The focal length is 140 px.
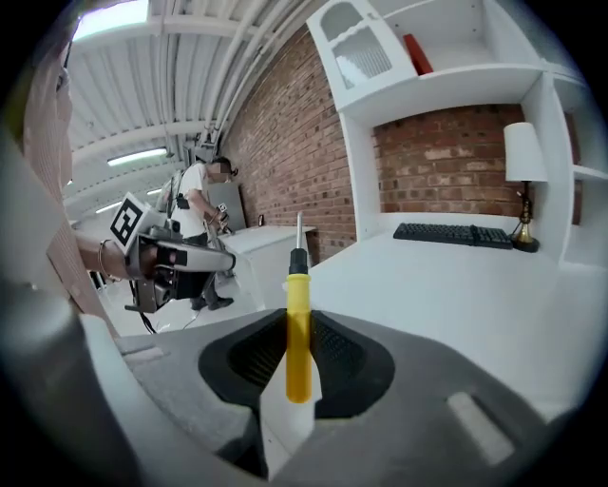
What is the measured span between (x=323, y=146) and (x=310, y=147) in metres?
0.124

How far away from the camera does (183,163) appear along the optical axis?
8.946 ft

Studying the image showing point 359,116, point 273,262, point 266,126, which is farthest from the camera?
point 266,126

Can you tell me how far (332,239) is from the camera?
1051mm

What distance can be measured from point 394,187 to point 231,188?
7.222 feet

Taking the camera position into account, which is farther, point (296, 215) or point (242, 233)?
point (242, 233)

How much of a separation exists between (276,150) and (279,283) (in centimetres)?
118.8

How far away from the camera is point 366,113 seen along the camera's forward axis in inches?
16.71

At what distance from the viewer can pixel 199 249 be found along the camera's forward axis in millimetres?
166

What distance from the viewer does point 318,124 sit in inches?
31.79

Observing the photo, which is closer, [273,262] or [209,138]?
[273,262]

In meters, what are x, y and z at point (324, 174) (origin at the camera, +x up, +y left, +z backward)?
(0.463, -0.155, -0.924)

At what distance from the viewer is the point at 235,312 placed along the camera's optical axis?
133.5cm

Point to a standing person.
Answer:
(205,204)

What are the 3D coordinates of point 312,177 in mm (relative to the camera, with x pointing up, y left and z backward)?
(482, -76, -1015)

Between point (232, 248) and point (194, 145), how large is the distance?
9.967 feet

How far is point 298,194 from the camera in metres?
1.183

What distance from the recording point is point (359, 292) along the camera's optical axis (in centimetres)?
26.4

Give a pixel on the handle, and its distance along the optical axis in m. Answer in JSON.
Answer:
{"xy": [297, 334], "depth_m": 0.100}
